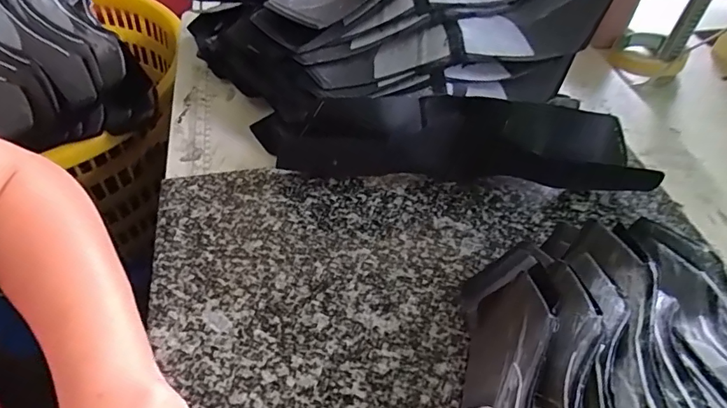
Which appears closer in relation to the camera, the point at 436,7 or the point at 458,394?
the point at 458,394

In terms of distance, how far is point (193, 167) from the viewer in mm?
473

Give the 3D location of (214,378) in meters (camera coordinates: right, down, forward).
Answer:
(-0.098, 0.115, 0.318)

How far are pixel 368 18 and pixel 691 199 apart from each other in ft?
1.136

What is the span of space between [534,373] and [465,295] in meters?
0.107

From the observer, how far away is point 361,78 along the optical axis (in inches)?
18.37

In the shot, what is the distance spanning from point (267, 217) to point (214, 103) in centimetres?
19.9

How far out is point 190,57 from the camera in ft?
1.938

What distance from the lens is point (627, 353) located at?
245 mm

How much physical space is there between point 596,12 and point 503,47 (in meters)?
0.085

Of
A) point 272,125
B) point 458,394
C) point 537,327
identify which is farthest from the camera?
point 272,125

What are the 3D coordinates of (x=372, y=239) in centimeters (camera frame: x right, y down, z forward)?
(0.8, 3.0, 39.6)

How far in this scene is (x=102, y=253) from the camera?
31.6 cm

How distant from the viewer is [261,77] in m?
0.496

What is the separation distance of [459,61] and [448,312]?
22.9 centimetres

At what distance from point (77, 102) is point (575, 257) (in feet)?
1.634

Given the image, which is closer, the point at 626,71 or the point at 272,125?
the point at 272,125

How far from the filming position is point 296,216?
1.352ft

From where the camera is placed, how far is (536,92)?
1.620 feet

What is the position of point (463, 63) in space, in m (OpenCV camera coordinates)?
(0.092, -0.130, 0.443)

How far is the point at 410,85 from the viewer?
0.457m

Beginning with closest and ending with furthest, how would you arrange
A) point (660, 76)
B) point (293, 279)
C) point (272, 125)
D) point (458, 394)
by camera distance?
point (458, 394) → point (293, 279) → point (272, 125) → point (660, 76)

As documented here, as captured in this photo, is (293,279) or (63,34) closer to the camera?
(293,279)
